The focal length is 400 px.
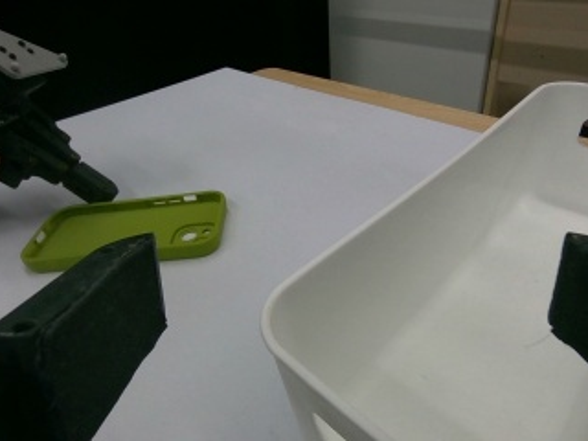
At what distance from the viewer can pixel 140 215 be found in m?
0.357

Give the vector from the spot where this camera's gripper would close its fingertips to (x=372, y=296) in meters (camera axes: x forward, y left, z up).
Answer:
(0.073, -0.021, -0.027)

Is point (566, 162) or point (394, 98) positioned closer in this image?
point (566, 162)

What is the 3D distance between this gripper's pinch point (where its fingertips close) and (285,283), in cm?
3.4

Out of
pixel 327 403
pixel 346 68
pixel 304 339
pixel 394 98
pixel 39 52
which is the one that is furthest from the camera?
pixel 346 68

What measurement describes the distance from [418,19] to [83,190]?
4.850 ft

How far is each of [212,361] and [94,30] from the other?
974 mm

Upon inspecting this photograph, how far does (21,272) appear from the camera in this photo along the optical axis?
1.029 ft

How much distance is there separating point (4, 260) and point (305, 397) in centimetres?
31.4

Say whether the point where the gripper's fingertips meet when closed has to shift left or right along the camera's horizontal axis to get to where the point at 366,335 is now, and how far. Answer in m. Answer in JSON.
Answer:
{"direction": "right", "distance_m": 0.020}

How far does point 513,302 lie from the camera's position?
232 millimetres

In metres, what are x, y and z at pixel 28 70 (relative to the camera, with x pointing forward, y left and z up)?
(0.304, 0.195, 0.110)

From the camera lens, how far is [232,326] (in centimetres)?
24.8

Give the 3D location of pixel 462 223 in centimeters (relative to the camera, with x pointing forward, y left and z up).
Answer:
(23.5, -10.2, -0.2)

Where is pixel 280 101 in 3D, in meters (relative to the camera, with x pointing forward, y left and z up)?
(0.563, 0.018, 0.167)

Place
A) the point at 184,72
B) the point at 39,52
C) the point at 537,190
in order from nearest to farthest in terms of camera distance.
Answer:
1. the point at 537,190
2. the point at 39,52
3. the point at 184,72

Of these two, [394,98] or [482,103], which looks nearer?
[394,98]

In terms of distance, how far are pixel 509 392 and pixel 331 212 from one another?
186 mm

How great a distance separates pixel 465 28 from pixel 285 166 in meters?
1.277

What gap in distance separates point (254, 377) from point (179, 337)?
0.058 m

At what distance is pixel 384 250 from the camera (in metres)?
0.177

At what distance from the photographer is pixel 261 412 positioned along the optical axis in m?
0.200

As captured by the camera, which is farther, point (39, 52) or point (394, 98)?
point (394, 98)

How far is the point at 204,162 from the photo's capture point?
0.433m

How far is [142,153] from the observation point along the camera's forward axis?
1.539ft

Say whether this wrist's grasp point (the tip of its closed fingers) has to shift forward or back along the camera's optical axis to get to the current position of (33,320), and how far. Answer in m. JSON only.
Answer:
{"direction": "back", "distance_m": 0.051}

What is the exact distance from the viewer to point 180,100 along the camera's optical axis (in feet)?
2.001
